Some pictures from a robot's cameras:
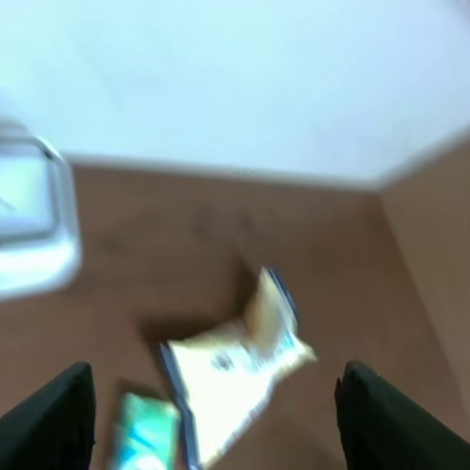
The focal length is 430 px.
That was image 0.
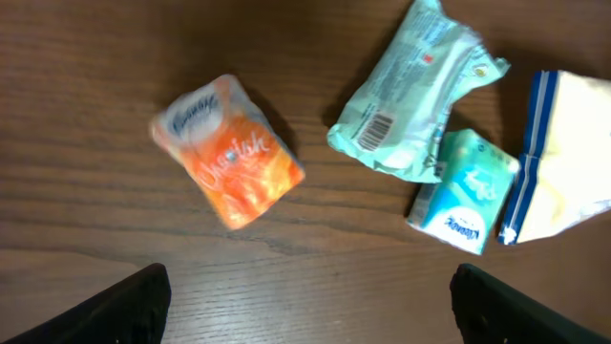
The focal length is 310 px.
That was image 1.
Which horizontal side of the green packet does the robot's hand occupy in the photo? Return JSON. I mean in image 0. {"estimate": "right"}
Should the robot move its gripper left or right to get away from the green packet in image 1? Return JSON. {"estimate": "left"}
